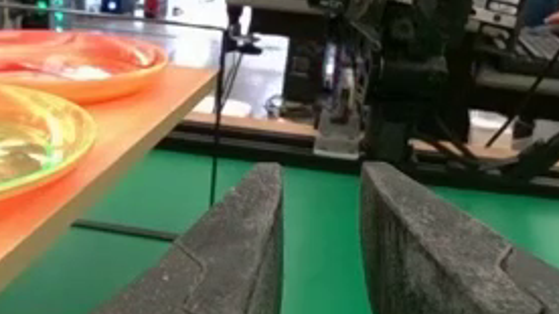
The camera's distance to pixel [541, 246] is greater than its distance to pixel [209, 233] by 52.4 cm.
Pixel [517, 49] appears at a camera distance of 107.2 cm.
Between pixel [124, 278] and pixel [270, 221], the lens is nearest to pixel [270, 221].
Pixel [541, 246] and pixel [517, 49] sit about 55.6 cm from each other.
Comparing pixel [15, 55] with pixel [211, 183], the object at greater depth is pixel [211, 183].
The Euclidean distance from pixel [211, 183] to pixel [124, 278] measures 19.7 cm.
